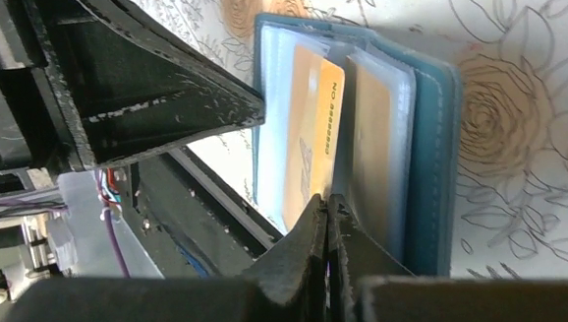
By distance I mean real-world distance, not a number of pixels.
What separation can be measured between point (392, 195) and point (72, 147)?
0.137 m

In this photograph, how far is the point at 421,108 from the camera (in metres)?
0.106

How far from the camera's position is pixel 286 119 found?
7.34 inches

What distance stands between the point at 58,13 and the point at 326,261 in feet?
0.462

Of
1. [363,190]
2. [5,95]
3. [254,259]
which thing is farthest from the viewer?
[254,259]

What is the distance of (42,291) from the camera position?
1.43 inches

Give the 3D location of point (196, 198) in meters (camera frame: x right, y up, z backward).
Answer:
(-0.064, -0.027, -0.324)

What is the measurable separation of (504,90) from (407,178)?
4.4 centimetres

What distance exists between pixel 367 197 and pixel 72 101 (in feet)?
0.398

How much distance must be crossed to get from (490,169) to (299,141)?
0.243 ft

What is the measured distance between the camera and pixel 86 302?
0.115 feet

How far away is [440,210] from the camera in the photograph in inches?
4.05

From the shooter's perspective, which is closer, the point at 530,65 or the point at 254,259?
the point at 530,65

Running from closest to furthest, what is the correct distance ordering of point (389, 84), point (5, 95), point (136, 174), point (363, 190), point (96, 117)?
point (389, 84)
point (363, 190)
point (5, 95)
point (96, 117)
point (136, 174)

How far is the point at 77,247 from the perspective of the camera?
2.599 feet

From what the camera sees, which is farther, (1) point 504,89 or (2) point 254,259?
(2) point 254,259

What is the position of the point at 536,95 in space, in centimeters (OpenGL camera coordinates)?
(7.3, 1.9, -11.5)

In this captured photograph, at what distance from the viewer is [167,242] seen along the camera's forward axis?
1.259 feet

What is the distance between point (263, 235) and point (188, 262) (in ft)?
0.375

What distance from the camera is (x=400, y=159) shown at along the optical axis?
111 mm

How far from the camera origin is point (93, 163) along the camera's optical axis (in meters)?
0.190

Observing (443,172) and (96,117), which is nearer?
(443,172)

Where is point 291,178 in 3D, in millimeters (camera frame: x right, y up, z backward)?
(4, -8, -186)
